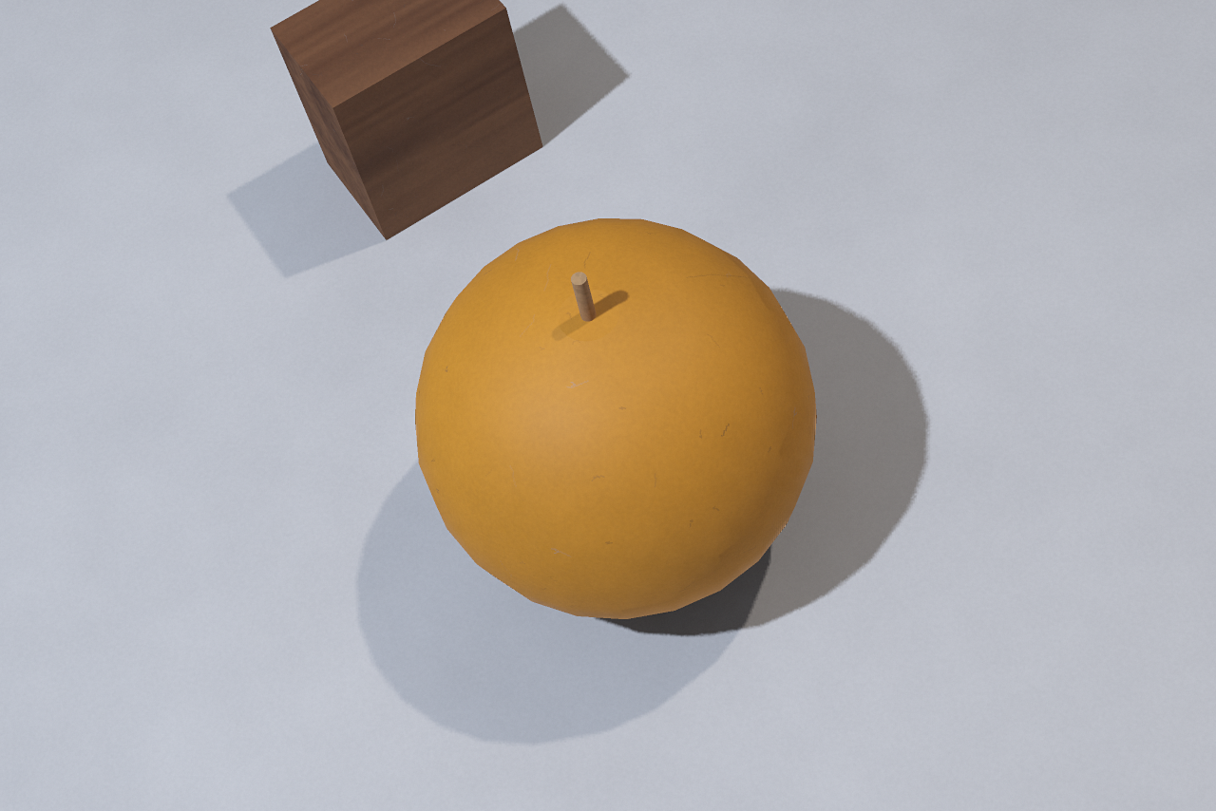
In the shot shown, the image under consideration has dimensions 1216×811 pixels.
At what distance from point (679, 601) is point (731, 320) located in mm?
49

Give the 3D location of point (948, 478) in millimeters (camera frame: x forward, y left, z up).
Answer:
(343, -63, -14)

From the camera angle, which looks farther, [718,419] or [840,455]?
[840,455]

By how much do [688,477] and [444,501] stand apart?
0.145ft

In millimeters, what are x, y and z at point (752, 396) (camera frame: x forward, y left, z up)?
(296, -23, 1)

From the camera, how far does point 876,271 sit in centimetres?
36.9

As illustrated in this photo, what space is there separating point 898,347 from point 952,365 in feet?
0.04

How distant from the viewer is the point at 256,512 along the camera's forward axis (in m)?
0.36

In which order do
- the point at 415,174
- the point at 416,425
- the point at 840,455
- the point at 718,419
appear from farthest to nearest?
the point at 415,174
the point at 840,455
the point at 416,425
the point at 718,419

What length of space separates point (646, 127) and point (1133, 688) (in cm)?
15.8

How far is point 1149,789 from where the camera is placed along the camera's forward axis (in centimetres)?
30.7

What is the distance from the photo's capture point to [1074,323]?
357mm

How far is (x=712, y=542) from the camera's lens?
0.30m

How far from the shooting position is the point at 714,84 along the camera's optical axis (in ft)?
1.31

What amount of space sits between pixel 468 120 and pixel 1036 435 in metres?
0.13

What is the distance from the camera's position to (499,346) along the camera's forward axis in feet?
0.97

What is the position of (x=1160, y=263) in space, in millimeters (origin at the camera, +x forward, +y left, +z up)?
(361, -108, 28)

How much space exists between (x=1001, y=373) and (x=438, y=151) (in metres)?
0.12

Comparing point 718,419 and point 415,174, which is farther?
point 415,174

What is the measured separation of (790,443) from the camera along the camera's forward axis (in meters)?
0.30

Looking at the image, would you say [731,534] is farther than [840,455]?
No

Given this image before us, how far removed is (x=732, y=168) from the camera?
1.273 ft

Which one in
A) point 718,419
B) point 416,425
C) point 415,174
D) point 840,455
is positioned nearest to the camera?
point 718,419
